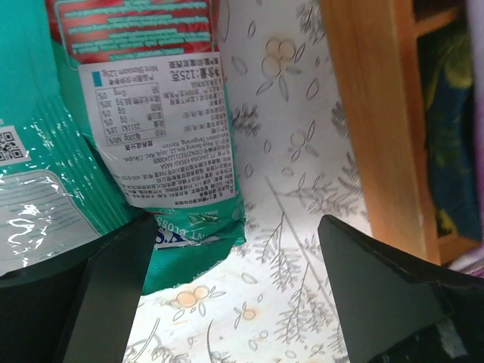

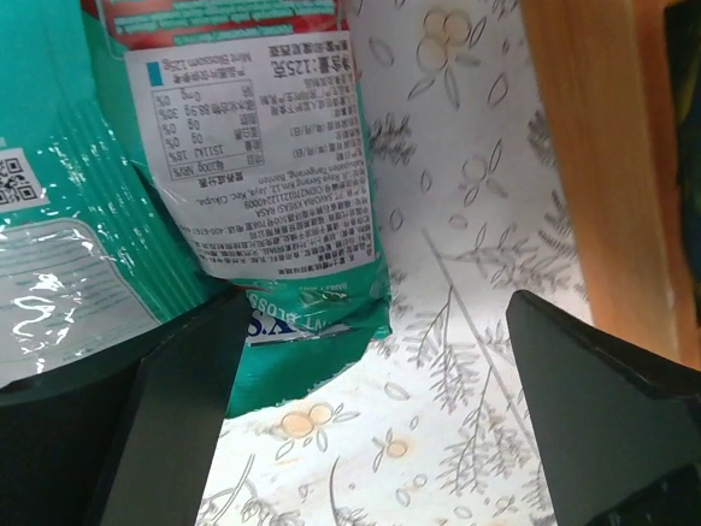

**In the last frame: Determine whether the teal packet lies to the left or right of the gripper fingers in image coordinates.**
left

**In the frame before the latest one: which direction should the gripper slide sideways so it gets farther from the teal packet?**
right

